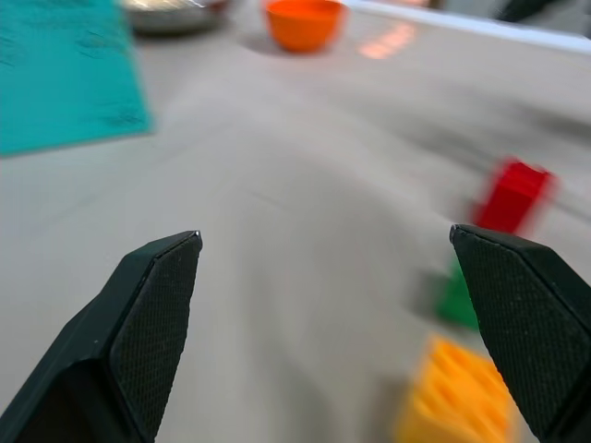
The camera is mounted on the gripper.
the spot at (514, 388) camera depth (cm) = 7.5
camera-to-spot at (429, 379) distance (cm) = 12.8
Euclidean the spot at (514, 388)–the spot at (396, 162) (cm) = 23.6
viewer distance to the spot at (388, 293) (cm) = 19.9
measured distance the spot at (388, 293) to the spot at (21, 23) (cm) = 29.6
